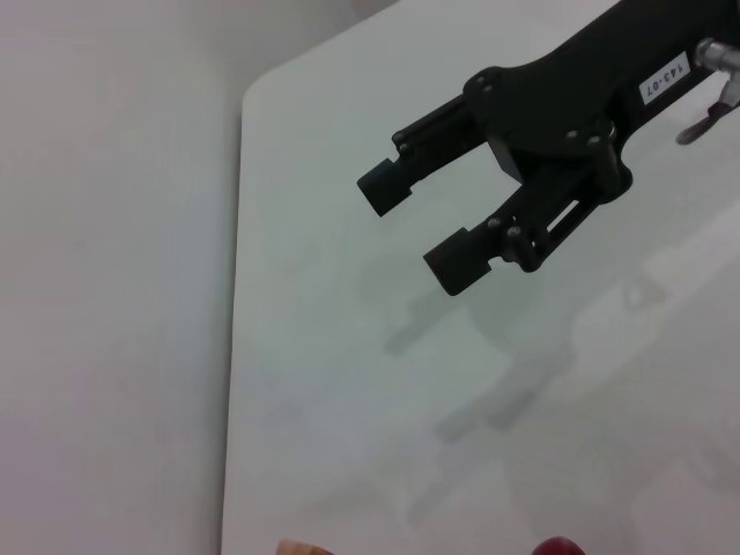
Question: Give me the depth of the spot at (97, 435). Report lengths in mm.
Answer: 392 mm.

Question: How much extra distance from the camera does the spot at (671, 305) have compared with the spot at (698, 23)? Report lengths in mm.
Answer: 80 mm.

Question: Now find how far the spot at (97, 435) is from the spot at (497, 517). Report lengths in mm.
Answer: 220 mm.

